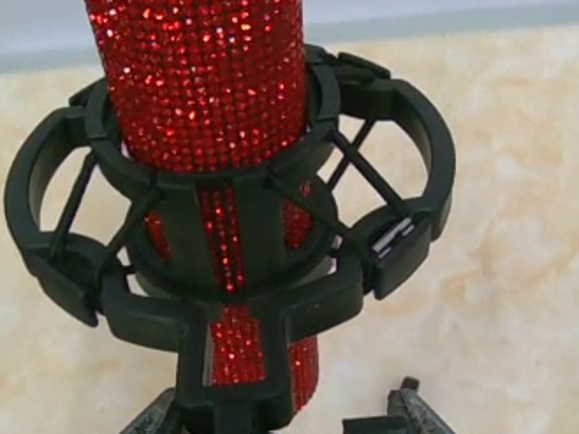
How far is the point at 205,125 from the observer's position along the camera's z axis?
0.14 m

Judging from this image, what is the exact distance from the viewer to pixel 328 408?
340 millimetres

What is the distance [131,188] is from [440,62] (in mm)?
340

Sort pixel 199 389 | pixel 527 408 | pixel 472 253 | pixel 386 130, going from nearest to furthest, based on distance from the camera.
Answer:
pixel 199 389 → pixel 527 408 → pixel 472 253 → pixel 386 130

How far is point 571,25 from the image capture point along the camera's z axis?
480mm

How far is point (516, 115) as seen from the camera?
43.2 centimetres

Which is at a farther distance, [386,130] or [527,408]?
[386,130]

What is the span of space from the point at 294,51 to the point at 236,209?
0.106 ft

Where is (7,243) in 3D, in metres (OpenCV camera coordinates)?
(-0.151, 0.015, 0.413)

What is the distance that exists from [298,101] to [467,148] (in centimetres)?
28.3

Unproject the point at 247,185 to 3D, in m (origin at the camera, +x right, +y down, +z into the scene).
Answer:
(-0.008, -0.006, 0.150)

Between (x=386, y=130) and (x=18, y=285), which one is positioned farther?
(x=386, y=130)

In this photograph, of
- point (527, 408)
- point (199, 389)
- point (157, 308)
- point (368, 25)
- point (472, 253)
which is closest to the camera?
point (199, 389)

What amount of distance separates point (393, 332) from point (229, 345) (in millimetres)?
201

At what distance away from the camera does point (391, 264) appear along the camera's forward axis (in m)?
0.16

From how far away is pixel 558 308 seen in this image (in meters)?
0.36

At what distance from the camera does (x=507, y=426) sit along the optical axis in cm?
32.7

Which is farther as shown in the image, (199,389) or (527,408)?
(527,408)

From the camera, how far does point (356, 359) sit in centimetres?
35.3

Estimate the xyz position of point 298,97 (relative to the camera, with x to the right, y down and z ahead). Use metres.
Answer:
(0.002, -0.023, 0.155)

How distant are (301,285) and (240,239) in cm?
1.8

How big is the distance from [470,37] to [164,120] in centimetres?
36.3

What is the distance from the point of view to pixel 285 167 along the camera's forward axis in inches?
6.03
